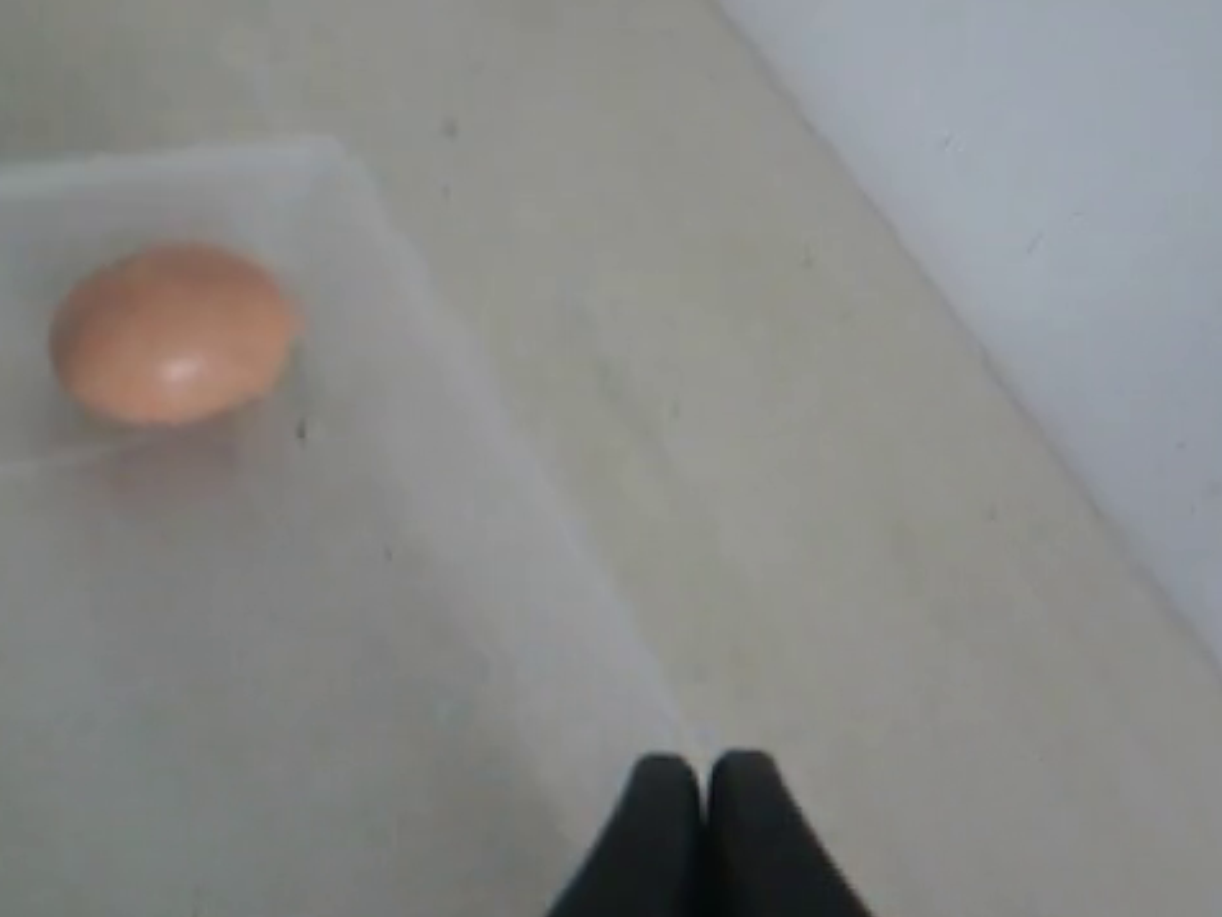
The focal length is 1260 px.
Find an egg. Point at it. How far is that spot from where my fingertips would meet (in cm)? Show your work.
Where the fingertips would meet: at (710, 841), depth ≈ 12.0 cm
Egg: at (175, 334), depth ≈ 29.7 cm
Ahead = object depth - fingertip depth = 29.7 - 12.0 = 17.7 cm
Right of the fingertips ≈ -12.6 cm
Down from the fingertips ≈ -7.2 cm
Straight-line distance = √(ahead² + right² + down²) = √(17.7² + (-12.6)² + (-7.2)²) = 22.9 cm
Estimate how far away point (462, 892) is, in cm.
30.8
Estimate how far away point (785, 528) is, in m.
0.42
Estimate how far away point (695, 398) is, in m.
0.43
